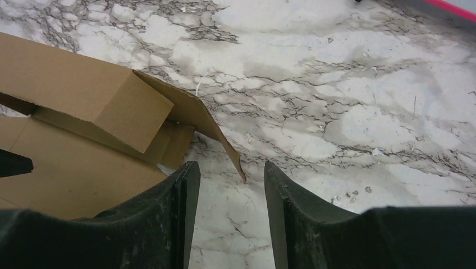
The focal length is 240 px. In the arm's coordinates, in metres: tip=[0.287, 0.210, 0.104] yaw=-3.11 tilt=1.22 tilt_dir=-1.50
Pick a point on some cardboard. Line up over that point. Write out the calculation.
Cardboard: pixel (113, 123)
Where the gripper would land: (244, 187)
Offset right in the image ≈ -0.079 m
Offset up in the image ≈ 0.031 m
Image right, in the arm's axes = (cos(yaw), sin(yaw)) = (cos(-3.11), sin(-3.11)) = (-1.000, -0.032)
Image up, in the arm's axes = (-sin(yaw), cos(yaw)) = (0.032, -1.000)
Move = offset right × image right + offset up × image up = -0.079 × (-1.000, -0.032) + 0.031 × (0.032, -1.000) = (0.080, -0.028) m
Goal = tip + move = (0.287, 0.210) + (0.080, -0.028) = (0.367, 0.182) m
Length of the move = √(0.080² + (-0.028)²) = 0.085 m
Already lined up (within 0.02 m)? 0.085 ≥ 0.02, so no
